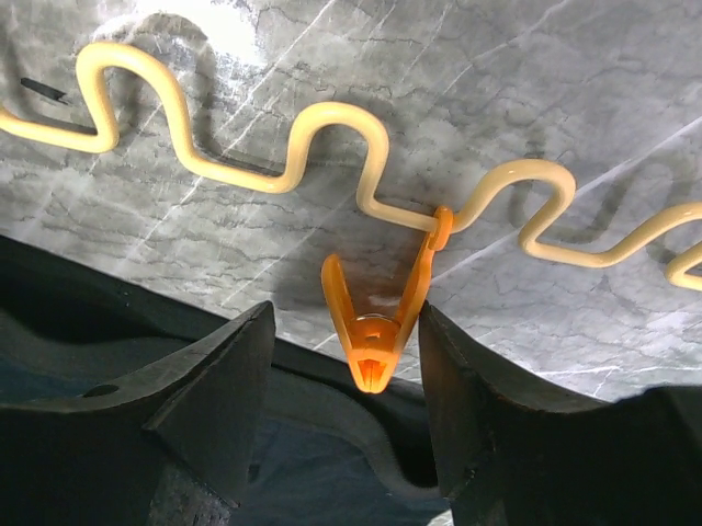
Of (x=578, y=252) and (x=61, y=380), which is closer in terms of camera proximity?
(x=578, y=252)

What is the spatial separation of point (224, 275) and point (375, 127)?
7.6cm

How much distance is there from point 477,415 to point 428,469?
0.551ft

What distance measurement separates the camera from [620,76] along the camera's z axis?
9.8 cm

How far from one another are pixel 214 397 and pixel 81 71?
0.08 metres

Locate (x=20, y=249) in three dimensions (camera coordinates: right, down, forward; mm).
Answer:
(-115, -4, 145)

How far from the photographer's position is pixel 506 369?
0.09 metres

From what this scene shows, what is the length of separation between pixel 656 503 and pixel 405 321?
0.10m

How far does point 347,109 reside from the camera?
0.10 metres

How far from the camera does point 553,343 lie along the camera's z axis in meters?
0.16

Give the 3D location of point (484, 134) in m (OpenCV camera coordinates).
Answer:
(0.032, -0.032, 0.110)

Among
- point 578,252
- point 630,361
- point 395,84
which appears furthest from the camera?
point 630,361

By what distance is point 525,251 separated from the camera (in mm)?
133

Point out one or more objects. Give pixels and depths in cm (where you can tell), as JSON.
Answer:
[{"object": "orange clip", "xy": [373, 318], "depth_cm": 14.8}, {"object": "hanger", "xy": [332, 113]}]

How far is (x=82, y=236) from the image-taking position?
14.0 centimetres

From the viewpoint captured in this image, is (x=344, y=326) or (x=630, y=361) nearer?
(x=344, y=326)

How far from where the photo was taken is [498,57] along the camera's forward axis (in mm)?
98

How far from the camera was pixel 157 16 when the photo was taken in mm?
96
